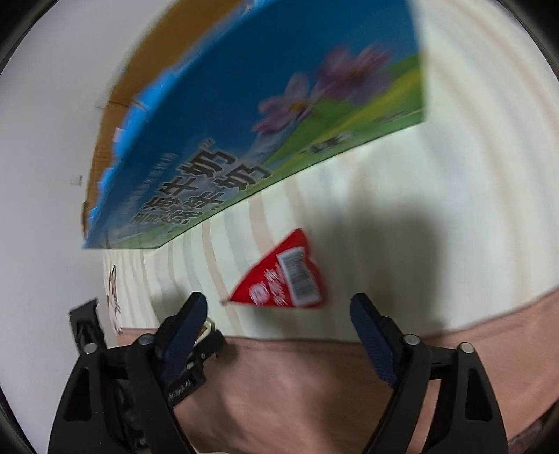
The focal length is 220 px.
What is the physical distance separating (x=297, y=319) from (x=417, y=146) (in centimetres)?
13.0

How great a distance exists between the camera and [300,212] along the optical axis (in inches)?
5.23

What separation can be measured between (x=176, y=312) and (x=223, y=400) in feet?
0.369

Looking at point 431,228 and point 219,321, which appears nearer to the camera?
point 431,228

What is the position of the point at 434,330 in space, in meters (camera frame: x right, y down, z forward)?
(0.085, 0.052, 0.087)

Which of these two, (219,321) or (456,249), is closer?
(456,249)

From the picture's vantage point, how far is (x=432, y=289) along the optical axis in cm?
9.0

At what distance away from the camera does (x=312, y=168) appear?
0.128 meters

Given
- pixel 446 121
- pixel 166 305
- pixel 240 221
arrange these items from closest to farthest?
pixel 446 121 < pixel 240 221 < pixel 166 305

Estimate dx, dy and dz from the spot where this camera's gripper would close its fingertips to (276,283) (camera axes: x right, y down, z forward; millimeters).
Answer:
(-3, -5, 13)

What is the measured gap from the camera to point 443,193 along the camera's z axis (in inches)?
3.39

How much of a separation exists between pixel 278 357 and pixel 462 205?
158 mm

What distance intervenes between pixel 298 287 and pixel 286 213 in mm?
48

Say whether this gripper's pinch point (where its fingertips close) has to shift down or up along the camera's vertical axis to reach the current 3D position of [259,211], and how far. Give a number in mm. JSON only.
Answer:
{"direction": "up", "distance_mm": 54}

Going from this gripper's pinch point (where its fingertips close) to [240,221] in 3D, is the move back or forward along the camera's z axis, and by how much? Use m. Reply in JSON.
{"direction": "forward", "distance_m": 0.028}

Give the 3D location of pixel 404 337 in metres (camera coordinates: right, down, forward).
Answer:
(0.049, 0.039, 0.067)

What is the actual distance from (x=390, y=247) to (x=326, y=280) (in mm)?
43

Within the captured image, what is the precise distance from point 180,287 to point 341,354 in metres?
0.165

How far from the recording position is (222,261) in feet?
0.553

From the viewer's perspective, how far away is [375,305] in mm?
109

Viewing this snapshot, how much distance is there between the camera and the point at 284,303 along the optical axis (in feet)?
0.464

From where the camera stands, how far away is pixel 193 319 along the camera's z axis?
0.283ft

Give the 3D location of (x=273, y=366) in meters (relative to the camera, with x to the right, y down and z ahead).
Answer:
(-0.005, 0.102, 0.149)

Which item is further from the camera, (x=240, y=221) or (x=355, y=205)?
(x=240, y=221)

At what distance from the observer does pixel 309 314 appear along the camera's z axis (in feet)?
0.437

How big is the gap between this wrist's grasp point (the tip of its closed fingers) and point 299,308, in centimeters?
1.8

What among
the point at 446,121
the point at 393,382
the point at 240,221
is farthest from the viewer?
the point at 240,221
